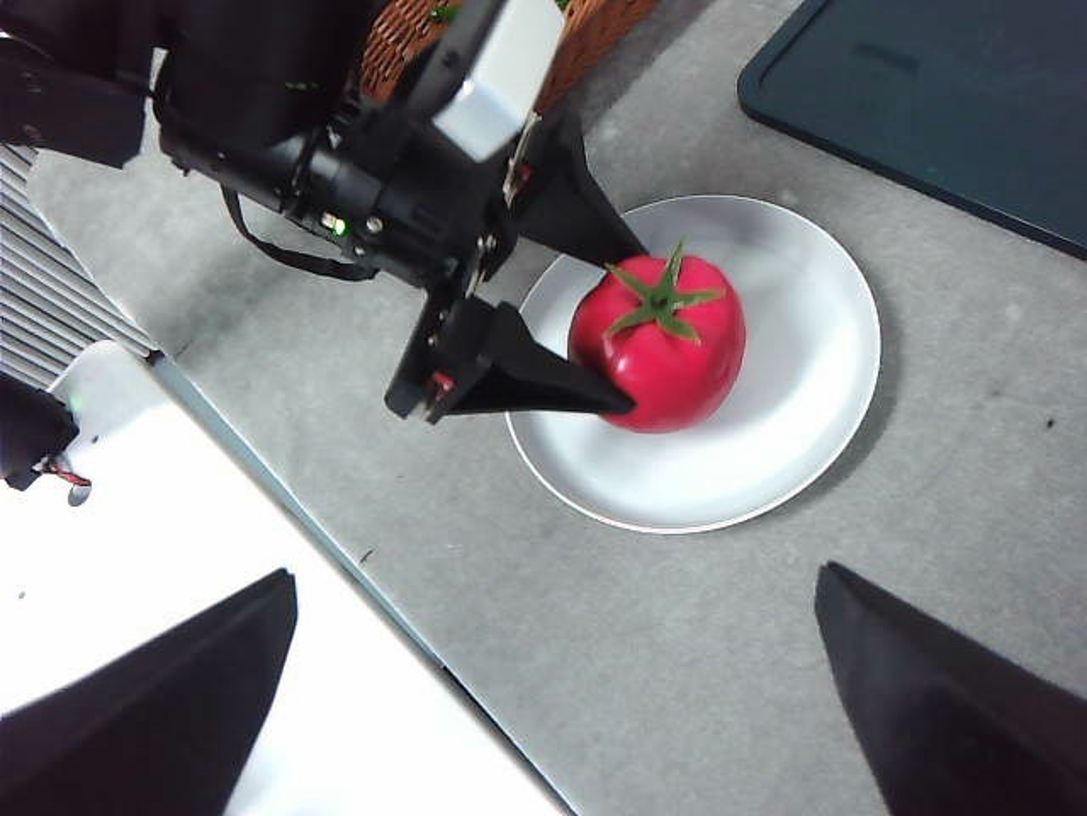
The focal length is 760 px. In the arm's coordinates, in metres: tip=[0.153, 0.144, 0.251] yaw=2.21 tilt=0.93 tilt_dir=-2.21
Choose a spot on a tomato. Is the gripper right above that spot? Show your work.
Tomato: pixel (663, 349)
Spot straight below the gripper: (758, 738)
Offset right in the image: about -0.012 m
Offset up in the image: about 0.143 m
Image right, in the arm's axes = (cos(yaw), sin(yaw)) = (cos(2.21), sin(2.21)) = (-0.597, 0.803)
Image up, in the arm's axes = (-sin(yaw), cos(yaw)) = (-0.803, -0.597)
Move = offset right * image right + offset up * image up = -0.012 * (-0.597, 0.803) + 0.143 * (-0.803, -0.597) = (-0.108, -0.095) m
Target = tip + move = (0.153, 0.144) + (-0.108, -0.095) = (0.045, 0.049) m
Length of the move = sqrt((-0.108)^2 + (-0.095)^2) = 0.144 m
Lined up (within 0.02 m)? 0.144 >= 0.02, so no
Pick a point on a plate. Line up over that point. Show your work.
Plate: pixel (799, 427)
Spot straight below the gripper: (758, 738)
Offset right in the image: about 0.035 m
Offset up in the image: about 0.131 m
Image right, in the arm's axes = (cos(yaw), sin(yaw)) = (cos(2.21), sin(2.21)) = (-0.597, 0.803)
Image up, in the arm's axes = (-sin(yaw), cos(yaw)) = (-0.803, -0.597)
Move = offset right * image right + offset up * image up = 0.035 * (-0.597, 0.803) + 0.131 * (-0.803, -0.597) = (-0.126, -0.050) m
Target = tip + move = (0.153, 0.144) + (-0.126, -0.050) = (0.027, 0.094) m
Length of the move = sqrt((-0.126)^2 + (-0.050)^2) = 0.136 m
Lined up already (within 0.02 m)? 0.136 >= 0.02, so no
